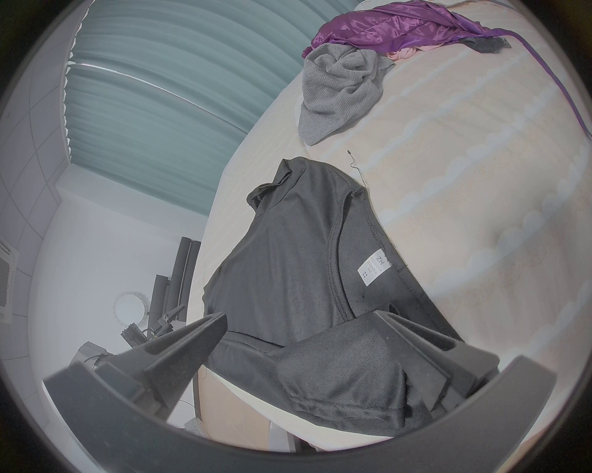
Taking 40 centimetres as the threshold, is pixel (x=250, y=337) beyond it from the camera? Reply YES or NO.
NO
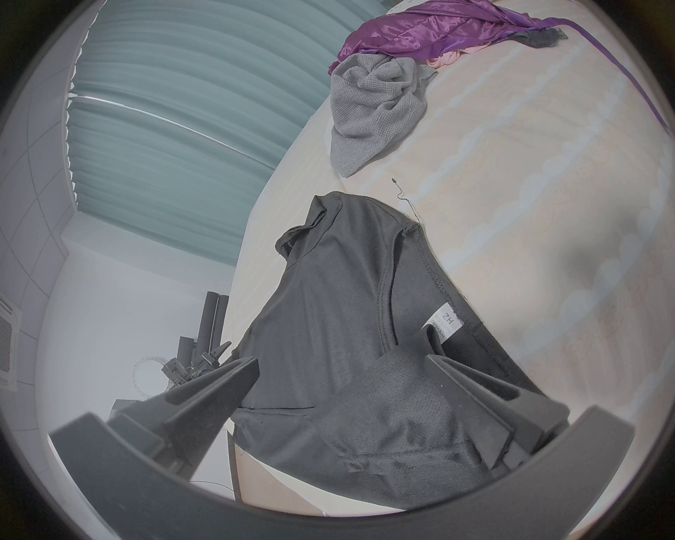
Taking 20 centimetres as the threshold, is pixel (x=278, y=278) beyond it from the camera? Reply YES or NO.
YES
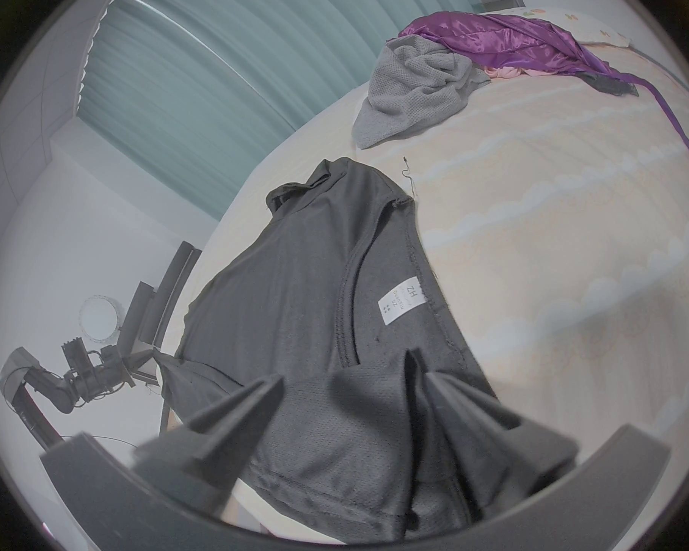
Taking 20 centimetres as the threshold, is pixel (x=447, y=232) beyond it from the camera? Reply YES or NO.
NO
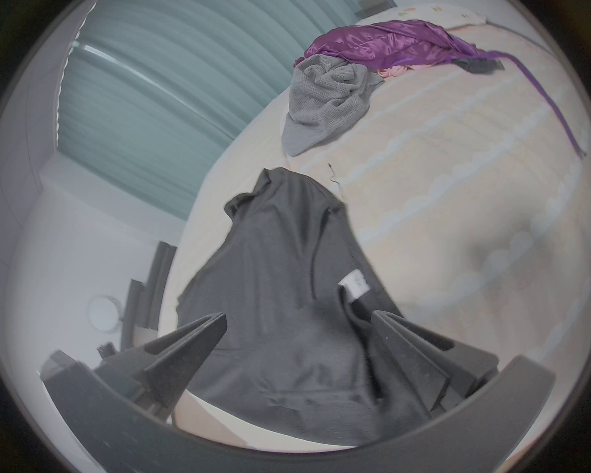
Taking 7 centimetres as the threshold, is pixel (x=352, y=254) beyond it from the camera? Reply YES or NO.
YES
